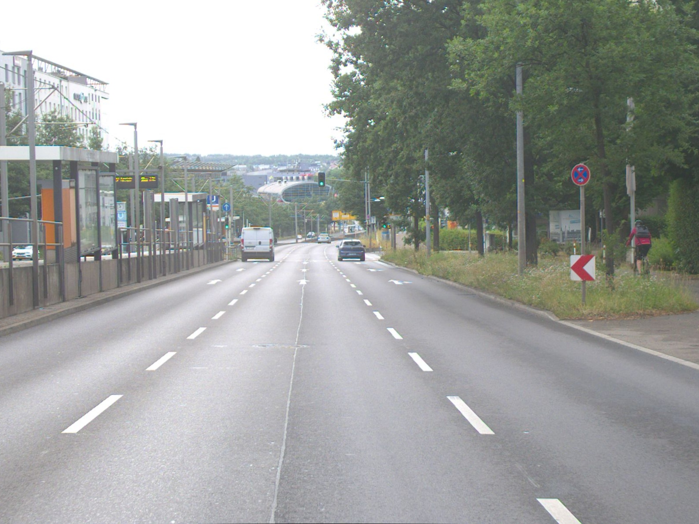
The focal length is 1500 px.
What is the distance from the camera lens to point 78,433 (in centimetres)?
1183

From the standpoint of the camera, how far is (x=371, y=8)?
39.2 metres

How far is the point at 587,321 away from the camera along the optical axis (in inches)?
1091

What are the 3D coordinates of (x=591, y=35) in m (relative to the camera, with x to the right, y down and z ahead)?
(4.94, -4.60, 30.64)

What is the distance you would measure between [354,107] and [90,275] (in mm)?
38822

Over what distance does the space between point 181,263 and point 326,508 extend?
49.7m

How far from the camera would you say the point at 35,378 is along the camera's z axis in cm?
1637

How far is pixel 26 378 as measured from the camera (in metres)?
16.6

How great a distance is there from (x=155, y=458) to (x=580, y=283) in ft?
71.6

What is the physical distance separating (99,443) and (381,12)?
28.9m

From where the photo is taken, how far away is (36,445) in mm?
11185

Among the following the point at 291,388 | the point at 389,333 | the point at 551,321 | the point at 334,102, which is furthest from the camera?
the point at 334,102

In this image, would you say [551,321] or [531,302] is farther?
[531,302]

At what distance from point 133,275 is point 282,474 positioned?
112 ft

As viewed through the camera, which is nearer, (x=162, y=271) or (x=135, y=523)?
(x=135, y=523)

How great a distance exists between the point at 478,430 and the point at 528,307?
2112 cm

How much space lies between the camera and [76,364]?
18.5 metres

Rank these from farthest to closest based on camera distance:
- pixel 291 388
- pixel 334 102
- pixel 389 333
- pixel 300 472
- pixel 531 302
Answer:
1. pixel 334 102
2. pixel 531 302
3. pixel 389 333
4. pixel 291 388
5. pixel 300 472

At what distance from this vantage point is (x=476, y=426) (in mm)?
12566

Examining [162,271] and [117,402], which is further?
[162,271]

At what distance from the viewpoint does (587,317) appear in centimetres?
2897

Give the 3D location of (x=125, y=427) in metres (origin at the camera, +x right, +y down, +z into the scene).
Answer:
(-1.85, 1.36, 12.33)

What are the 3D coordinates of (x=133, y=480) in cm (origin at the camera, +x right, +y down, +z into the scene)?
(-139, 139, 959)
